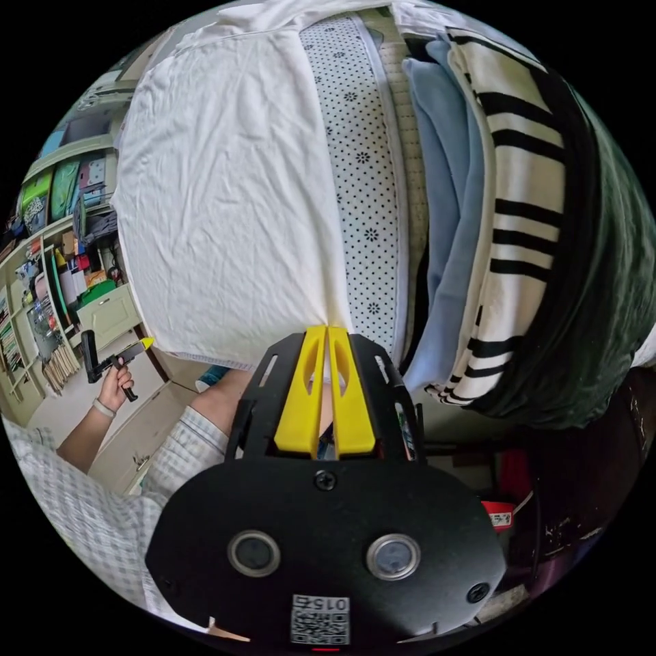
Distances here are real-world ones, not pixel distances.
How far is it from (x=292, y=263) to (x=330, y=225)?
0.052 m

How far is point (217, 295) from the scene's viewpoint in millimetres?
226

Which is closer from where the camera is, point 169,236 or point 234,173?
point 234,173

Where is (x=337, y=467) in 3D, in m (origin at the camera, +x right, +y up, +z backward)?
(0.002, -0.038, -0.048)

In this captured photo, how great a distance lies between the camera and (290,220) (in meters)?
0.159

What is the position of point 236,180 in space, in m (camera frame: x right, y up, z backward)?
(-0.096, 0.155, -0.146)

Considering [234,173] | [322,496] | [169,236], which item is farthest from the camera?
[169,236]

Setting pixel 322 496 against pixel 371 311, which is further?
pixel 371 311

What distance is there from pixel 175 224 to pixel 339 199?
0.226m

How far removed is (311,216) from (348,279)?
0.225ft

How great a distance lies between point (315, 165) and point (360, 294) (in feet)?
0.422

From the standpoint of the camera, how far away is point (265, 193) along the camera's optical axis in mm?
150

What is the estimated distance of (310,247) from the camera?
6.63 inches

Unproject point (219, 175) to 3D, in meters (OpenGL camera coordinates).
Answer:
(-0.120, 0.169, -0.145)

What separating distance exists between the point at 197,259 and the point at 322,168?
18.8 centimetres

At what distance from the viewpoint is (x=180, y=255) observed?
210 millimetres

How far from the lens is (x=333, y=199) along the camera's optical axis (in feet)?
0.472

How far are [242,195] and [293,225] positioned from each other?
2.64 inches

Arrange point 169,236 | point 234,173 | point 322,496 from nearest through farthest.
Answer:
1. point 322,496
2. point 234,173
3. point 169,236

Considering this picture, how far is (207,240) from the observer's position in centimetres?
18.9

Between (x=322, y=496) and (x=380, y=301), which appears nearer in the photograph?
(x=322, y=496)

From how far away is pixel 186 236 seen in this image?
19.3 cm

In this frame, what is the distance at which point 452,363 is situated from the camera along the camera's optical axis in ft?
0.524
